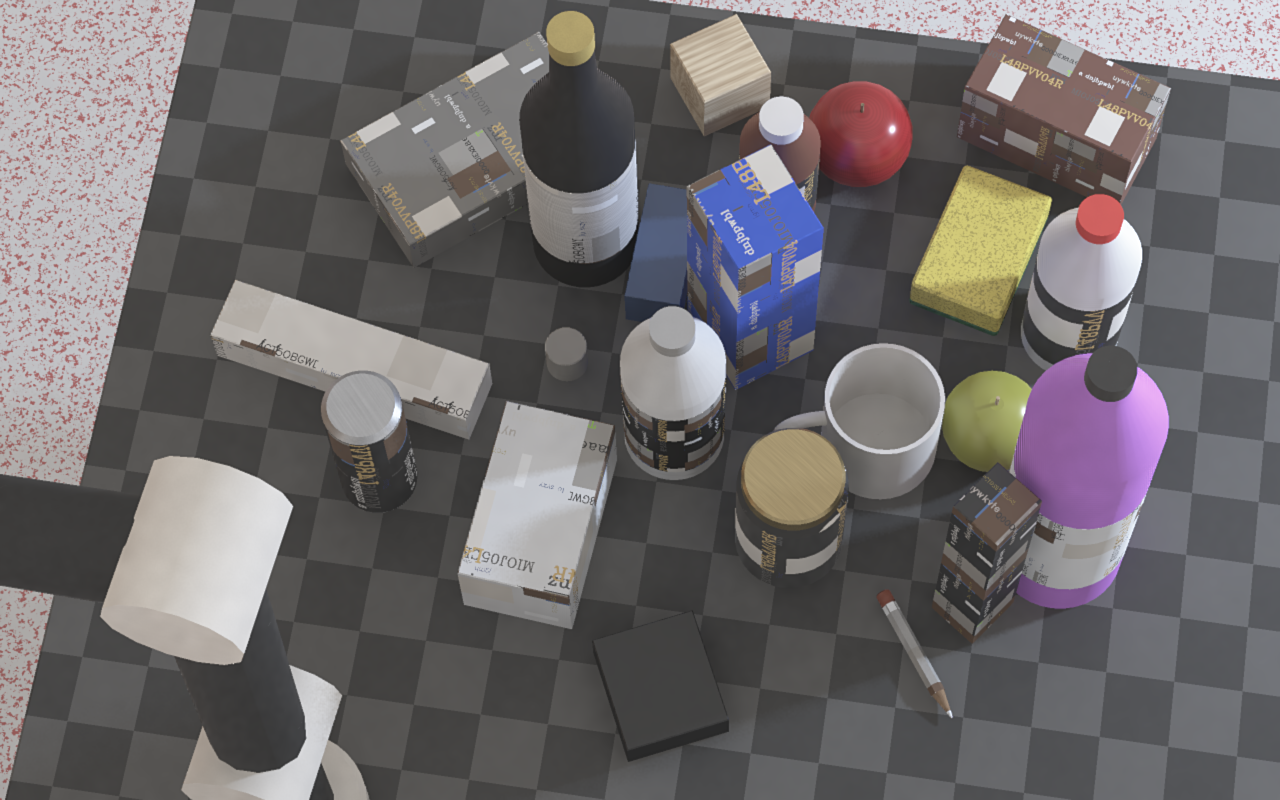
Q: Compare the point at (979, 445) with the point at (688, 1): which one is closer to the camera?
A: the point at (979, 445)
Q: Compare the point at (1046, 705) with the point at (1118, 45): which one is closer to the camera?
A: the point at (1046, 705)
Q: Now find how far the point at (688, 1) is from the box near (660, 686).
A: approximately 1.24 m
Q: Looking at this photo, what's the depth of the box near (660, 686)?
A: approximately 2.10 m
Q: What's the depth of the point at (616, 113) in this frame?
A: approximately 2.06 m
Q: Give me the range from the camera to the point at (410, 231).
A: approximately 2.22 m
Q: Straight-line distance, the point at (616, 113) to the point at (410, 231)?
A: approximately 0.23 m
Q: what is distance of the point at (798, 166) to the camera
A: approximately 2.17 m
